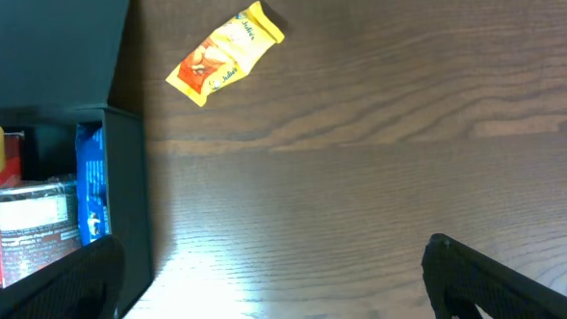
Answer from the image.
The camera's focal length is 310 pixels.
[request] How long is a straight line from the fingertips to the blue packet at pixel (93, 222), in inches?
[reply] 10.2
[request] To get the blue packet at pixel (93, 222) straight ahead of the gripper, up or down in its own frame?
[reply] down
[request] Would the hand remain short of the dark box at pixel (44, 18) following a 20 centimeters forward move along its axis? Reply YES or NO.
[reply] YES
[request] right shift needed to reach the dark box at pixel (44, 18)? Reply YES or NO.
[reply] NO
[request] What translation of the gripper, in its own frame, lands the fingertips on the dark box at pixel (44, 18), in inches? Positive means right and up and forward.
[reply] (-9.0, 2.2, 10.4)
